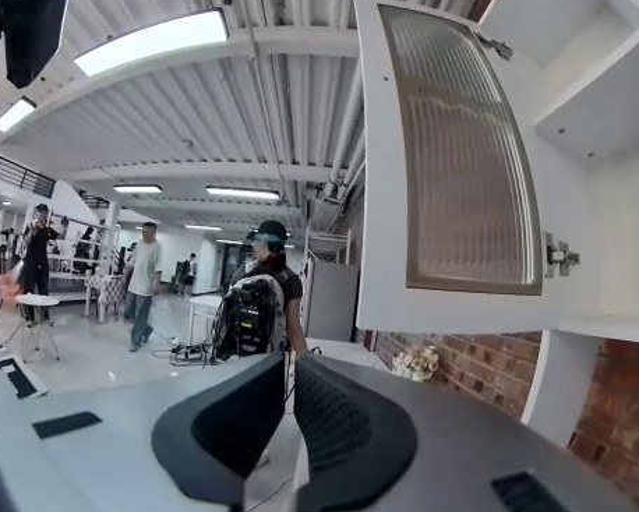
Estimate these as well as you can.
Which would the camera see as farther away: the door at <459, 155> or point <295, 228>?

Point <295, 228> is further.

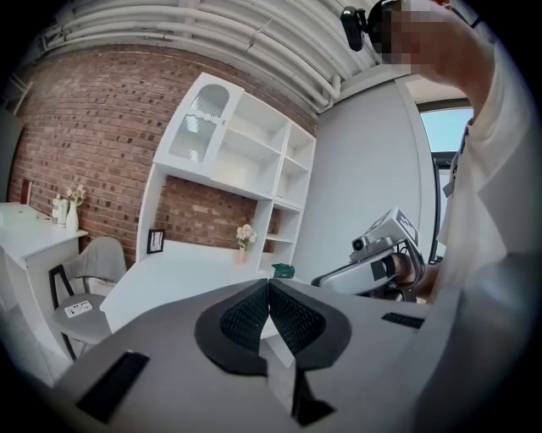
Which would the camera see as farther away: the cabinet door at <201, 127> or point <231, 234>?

Point <231, 234> is further.

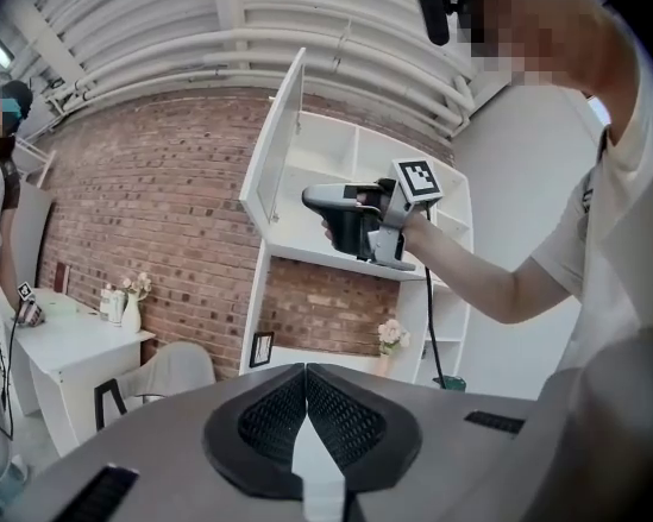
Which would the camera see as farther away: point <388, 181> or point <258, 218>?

Point <258, 218> is further.

